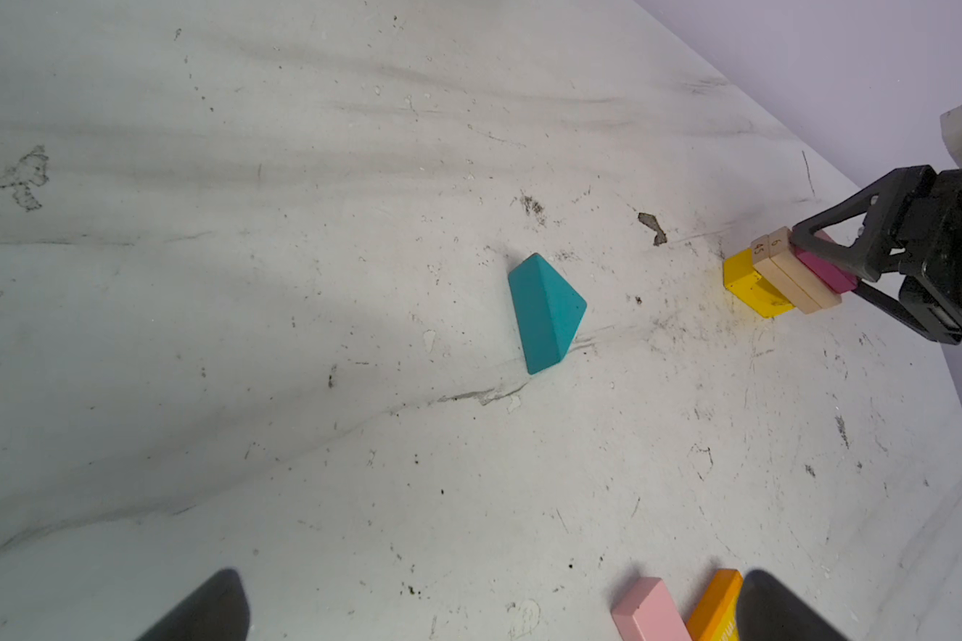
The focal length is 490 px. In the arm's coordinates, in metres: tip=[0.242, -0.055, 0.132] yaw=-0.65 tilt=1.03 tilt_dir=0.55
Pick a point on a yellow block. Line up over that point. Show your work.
Yellow block: pixel (743, 280)
Where the gripper would land: (329, 594)
Error right in the image: about 0.304 m
Error up in the image: about 0.210 m
Image right, in the arm's axes = (cos(yaw), sin(yaw)) = (cos(-0.65), sin(-0.65)) = (0.796, -0.605)
Image up, in the arm's axes = (-sin(yaw), cos(yaw)) = (0.605, 0.796)
Move = error right * image right + error up * image up = 0.304 * (0.796, -0.605) + 0.210 * (0.605, 0.796) = (0.369, -0.017) m
Target = tip + move = (0.242, -0.055) + (0.369, -0.017) = (0.611, -0.072) m
Distance to move = sqrt(0.369^2 + (-0.017)^2) = 0.369 m
Lined up already (within 0.02 m)? 0.369 >= 0.02, so no
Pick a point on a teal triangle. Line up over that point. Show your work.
Teal triangle: pixel (550, 307)
Where the gripper would land: (329, 594)
Error right in the image: about 0.089 m
Error up in the image: about 0.124 m
Image right, in the arm's axes = (cos(yaw), sin(yaw)) = (cos(-0.65), sin(-0.65)) = (0.796, -0.605)
Image up, in the arm's axes = (-sin(yaw), cos(yaw)) = (0.605, 0.796)
Move = error right * image right + error up * image up = 0.089 * (0.796, -0.605) + 0.124 * (0.605, 0.796) = (0.146, 0.045) m
Target = tip + move = (0.242, -0.055) + (0.146, 0.045) = (0.388, -0.010) m
Distance to move = sqrt(0.146^2 + 0.045^2) = 0.153 m
Lined up already (within 0.02 m)? 0.153 >= 0.02, so no
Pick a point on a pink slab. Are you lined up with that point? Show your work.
Pink slab: pixel (647, 619)
Where the gripper would land: (329, 594)
Error right in the image: about 0.153 m
Error up in the image: about -0.013 m
Image right, in the arm's axes = (cos(yaw), sin(yaw)) = (cos(-0.65), sin(-0.65)) = (0.796, -0.605)
Image up, in the arm's axes = (-sin(yaw), cos(yaw)) = (0.605, 0.796)
Move = error right * image right + error up * image up = 0.153 * (0.796, -0.605) + (-0.013) * (0.605, 0.796) = (0.114, -0.103) m
Target = tip + move = (0.242, -0.055) + (0.114, -0.103) = (0.356, -0.158) m
Distance to move = sqrt(0.114^2 + (-0.103)^2) = 0.154 m
Lined up (within 0.02 m)? 0.154 >= 0.02, so no
